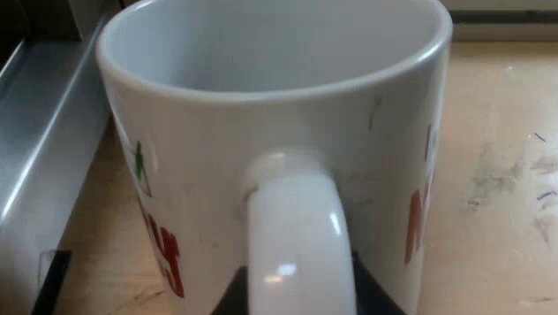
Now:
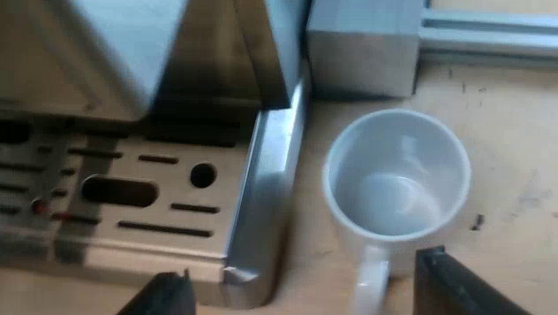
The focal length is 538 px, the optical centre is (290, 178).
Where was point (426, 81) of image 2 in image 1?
hidden
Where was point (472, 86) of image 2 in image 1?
hidden
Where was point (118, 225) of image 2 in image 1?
out of view
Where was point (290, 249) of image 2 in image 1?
[75, 297]
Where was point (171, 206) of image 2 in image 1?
out of view
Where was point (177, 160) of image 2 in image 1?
out of view
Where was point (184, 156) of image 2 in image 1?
out of view
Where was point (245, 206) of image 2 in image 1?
out of view
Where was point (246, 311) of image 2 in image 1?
out of view
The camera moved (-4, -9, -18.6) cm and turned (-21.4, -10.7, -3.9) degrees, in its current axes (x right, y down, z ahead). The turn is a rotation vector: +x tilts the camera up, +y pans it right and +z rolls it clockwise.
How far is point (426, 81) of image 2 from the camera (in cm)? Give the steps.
Match in image 1: hidden, so can't triangulate
Depth by eye ≈ 43.8 cm
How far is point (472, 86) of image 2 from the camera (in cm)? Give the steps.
Match in image 1: hidden, so can't triangulate
Depth by eye ≈ 43.1 cm
